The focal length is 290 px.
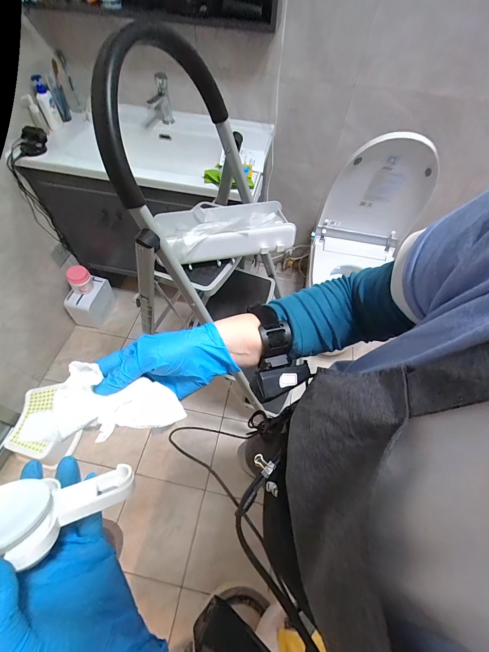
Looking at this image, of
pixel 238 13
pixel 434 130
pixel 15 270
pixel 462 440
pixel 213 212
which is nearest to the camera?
pixel 462 440

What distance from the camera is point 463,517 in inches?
6.17

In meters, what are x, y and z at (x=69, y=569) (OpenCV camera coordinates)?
(-0.130, 0.180, 0.211)

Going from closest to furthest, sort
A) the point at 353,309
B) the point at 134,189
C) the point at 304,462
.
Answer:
1. the point at 304,462
2. the point at 353,309
3. the point at 134,189

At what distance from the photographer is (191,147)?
3.748 ft

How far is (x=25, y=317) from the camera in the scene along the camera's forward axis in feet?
3.95

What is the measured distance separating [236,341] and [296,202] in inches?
47.75

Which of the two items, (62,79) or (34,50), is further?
(62,79)

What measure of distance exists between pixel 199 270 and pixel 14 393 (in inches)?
43.07

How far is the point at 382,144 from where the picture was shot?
871mm

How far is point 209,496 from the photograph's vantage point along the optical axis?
3.882 feet

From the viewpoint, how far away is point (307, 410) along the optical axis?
12.58 inches

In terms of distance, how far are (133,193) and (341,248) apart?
109.8 centimetres

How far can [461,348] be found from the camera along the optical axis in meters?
0.18

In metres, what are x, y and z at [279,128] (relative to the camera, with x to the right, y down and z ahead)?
(0.133, -0.748, 1.080)

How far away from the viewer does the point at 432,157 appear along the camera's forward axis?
0.88 meters

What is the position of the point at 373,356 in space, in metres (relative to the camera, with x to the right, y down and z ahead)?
(0.130, 0.031, 0.286)

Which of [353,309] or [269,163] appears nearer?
[353,309]

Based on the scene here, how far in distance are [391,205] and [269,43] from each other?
2.228 feet

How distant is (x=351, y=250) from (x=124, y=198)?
3.724ft

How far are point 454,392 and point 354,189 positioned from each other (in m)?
1.11

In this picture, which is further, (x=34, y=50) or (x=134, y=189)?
(x=34, y=50)

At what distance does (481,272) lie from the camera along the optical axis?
0.18m
